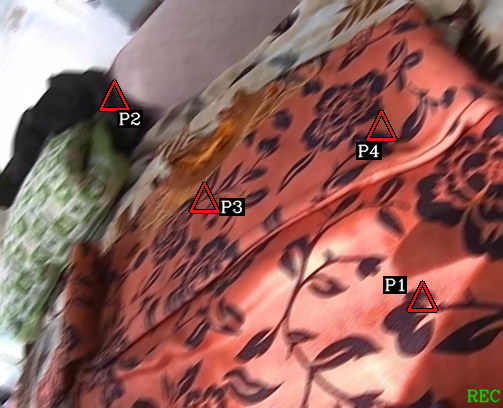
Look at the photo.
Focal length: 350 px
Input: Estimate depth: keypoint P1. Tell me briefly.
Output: Maybe 12.6 cm.
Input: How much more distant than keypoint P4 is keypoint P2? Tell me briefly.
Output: Just about 41.2 cm.
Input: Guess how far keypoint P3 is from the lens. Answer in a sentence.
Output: I'd estimate 33.4 cm.
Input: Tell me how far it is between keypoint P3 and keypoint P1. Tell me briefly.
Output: Around 24.1 cm.
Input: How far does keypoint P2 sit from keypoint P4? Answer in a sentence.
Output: The distance is about 55.6 cm.
